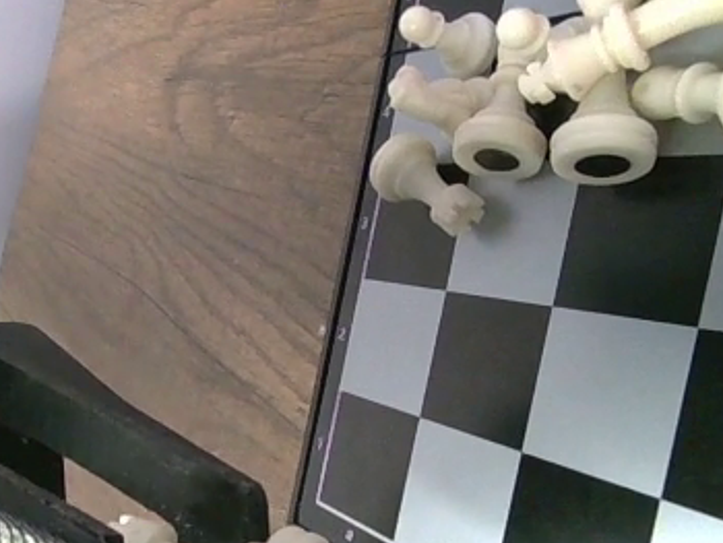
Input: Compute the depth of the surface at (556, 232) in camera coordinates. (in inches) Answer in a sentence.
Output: Measured from the camera, the surface at (556, 232) is 7.1 inches away.
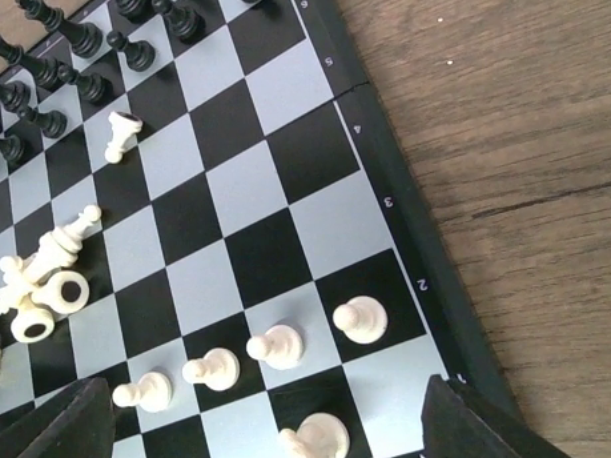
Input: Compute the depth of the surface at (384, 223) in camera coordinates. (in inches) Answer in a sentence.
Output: Measured from the camera, the surface at (384, 223) is 7.4 inches away.
